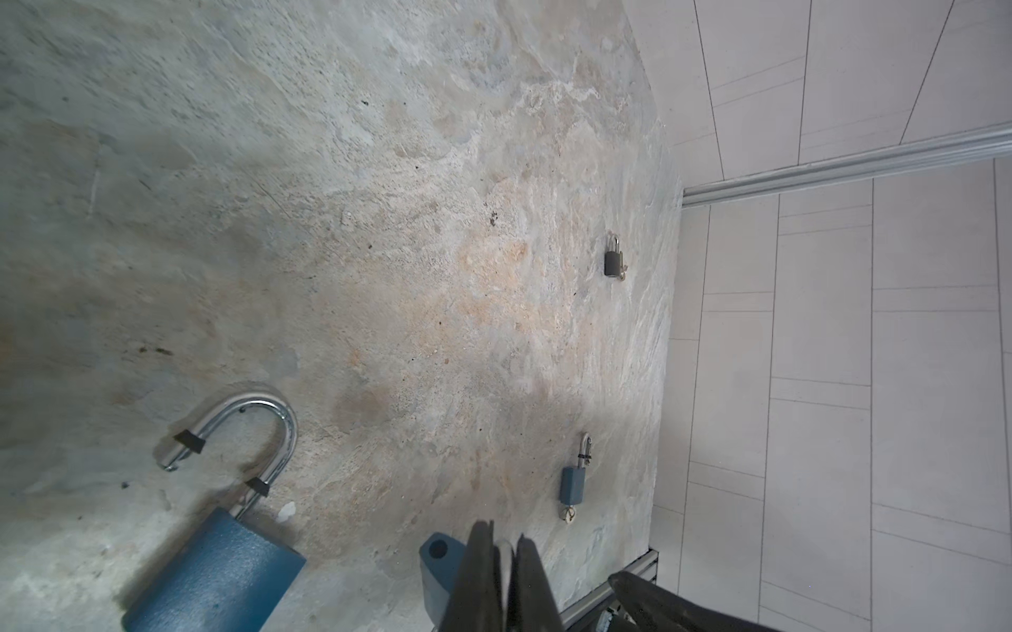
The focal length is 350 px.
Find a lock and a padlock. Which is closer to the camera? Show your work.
Lock: at (616, 268), depth ≈ 45.5 cm
Padlock: at (219, 589), depth ≈ 13.1 cm
Comparison: 13.1 < 45.5
Answer: padlock
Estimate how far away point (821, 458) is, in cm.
60.6
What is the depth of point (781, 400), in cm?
65.6
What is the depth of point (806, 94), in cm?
56.7
